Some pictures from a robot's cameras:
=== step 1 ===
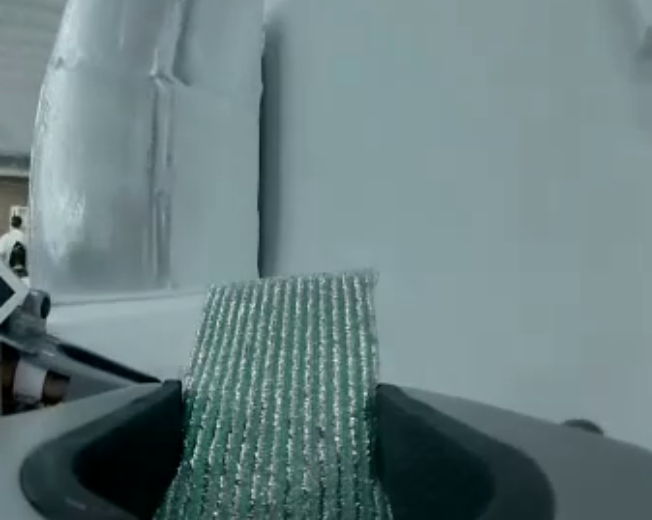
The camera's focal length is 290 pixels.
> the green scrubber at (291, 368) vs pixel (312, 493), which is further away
green scrubber at (291, 368)
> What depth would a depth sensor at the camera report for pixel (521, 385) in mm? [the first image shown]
304
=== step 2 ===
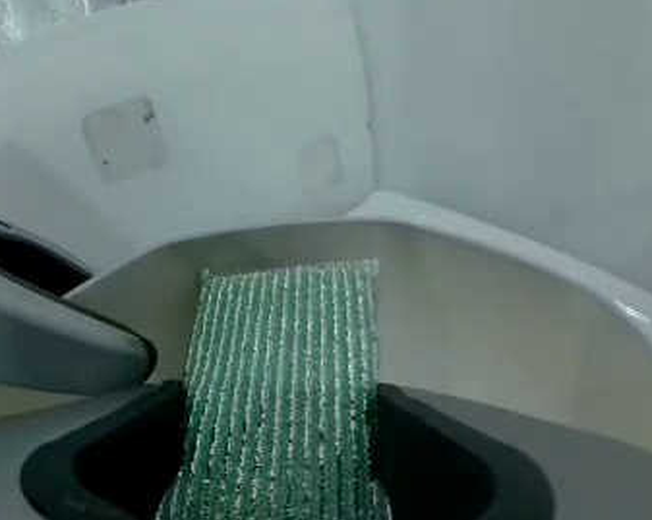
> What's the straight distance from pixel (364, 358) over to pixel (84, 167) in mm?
222
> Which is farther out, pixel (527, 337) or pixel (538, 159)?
pixel (538, 159)
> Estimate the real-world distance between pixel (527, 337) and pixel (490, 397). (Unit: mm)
37
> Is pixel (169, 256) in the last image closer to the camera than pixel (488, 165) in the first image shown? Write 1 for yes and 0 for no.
1
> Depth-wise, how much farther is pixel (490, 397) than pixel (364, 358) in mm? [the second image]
45
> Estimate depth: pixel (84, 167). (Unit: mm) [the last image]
162
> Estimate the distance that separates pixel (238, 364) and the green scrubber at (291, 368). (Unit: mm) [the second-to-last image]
19
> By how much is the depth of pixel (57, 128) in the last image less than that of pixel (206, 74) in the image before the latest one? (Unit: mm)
260
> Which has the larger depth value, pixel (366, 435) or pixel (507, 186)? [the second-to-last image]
pixel (507, 186)
